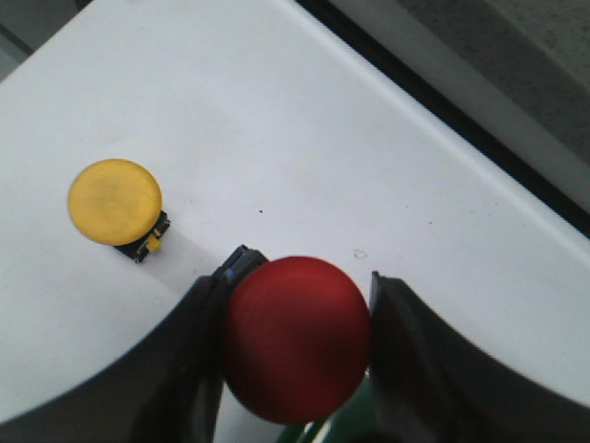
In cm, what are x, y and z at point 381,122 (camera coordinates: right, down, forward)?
(6.1, -7.0, 33.0)

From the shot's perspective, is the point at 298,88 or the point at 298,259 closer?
the point at 298,259

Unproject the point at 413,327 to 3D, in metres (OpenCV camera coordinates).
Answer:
(0.021, 0.019, 0.086)

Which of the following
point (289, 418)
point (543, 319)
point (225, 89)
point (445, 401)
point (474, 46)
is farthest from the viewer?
point (543, 319)

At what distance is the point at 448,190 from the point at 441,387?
284 millimetres

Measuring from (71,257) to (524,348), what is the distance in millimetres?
293

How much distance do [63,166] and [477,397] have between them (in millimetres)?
269

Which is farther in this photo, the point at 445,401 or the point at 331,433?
the point at 331,433

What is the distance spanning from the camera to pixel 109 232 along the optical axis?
7.99 inches

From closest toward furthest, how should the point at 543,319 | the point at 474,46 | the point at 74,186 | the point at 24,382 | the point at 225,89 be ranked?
the point at 74,186, the point at 24,382, the point at 474,46, the point at 225,89, the point at 543,319

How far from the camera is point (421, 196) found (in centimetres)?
32.7

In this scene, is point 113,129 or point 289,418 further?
point 113,129

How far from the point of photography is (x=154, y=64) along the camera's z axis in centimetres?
29.9

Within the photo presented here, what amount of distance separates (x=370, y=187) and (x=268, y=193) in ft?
0.23

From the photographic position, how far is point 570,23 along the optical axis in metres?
0.26

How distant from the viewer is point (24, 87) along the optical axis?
0.28 metres

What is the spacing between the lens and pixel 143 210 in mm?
208

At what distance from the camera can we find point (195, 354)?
0.262ft

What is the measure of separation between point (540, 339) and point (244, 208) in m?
0.22

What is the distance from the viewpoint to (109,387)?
67 mm

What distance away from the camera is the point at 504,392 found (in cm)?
6.5

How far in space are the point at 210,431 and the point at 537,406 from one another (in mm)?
61

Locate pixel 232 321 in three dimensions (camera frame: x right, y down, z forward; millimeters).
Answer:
(-15, 23, 113)
